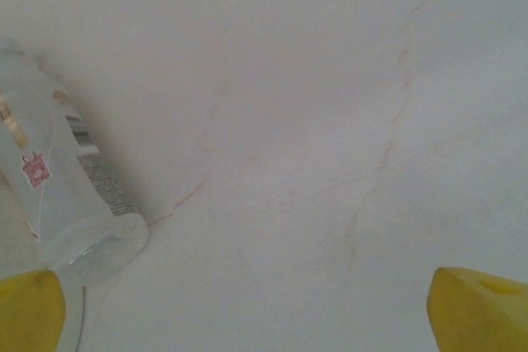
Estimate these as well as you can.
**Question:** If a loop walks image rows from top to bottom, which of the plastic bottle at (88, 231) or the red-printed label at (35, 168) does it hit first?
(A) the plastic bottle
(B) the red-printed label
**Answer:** B

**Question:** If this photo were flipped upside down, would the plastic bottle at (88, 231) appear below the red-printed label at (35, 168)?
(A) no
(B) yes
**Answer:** A

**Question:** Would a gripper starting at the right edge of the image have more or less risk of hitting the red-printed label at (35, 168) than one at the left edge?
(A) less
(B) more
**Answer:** A

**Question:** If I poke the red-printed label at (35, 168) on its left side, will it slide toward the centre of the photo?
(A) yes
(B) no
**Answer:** A

